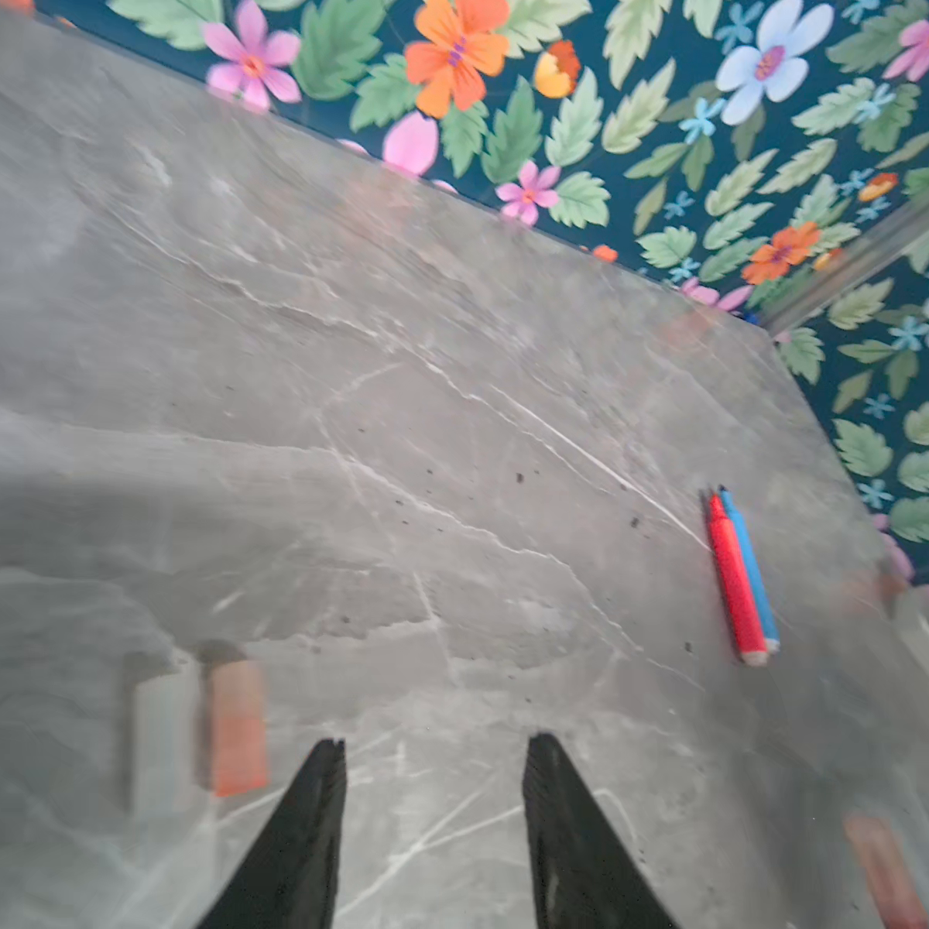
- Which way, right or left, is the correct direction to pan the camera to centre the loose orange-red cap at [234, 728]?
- Left
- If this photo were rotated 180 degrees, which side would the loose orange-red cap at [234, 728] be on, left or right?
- Right
